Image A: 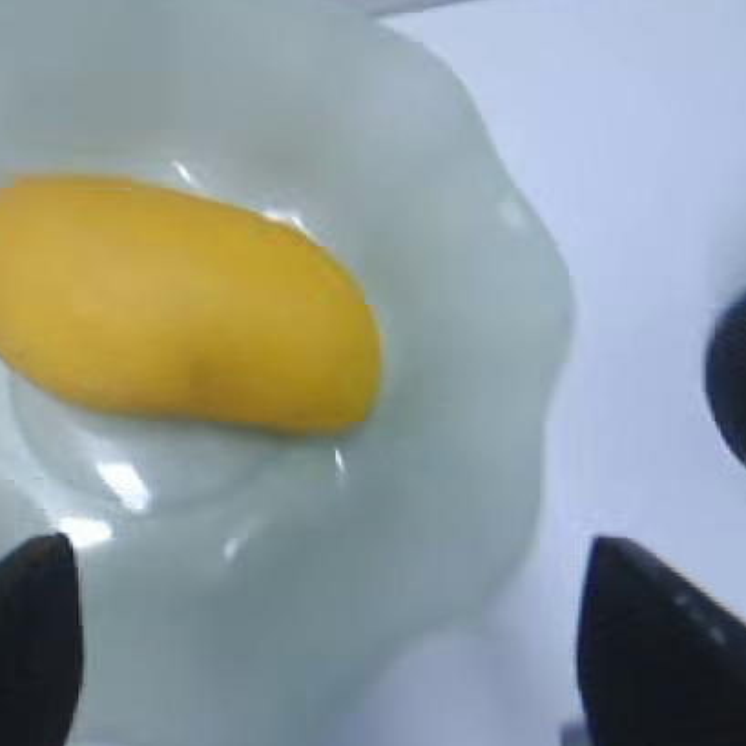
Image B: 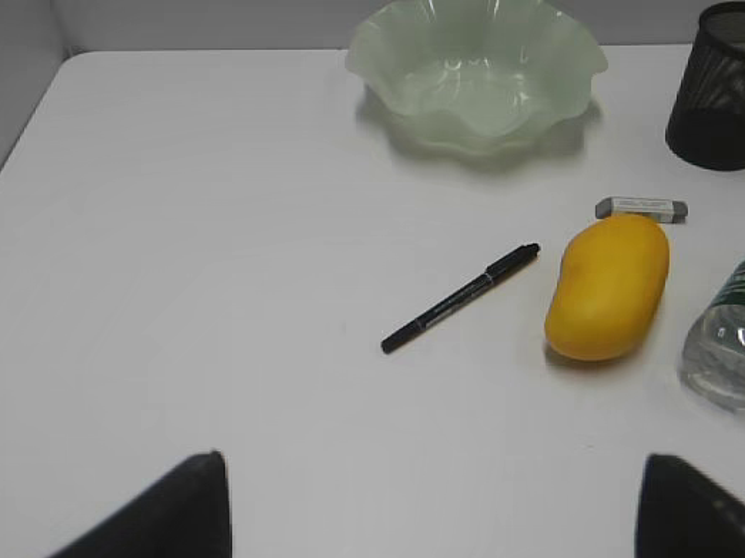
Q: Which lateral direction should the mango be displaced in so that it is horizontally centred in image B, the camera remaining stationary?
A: left
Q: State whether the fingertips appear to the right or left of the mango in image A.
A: right
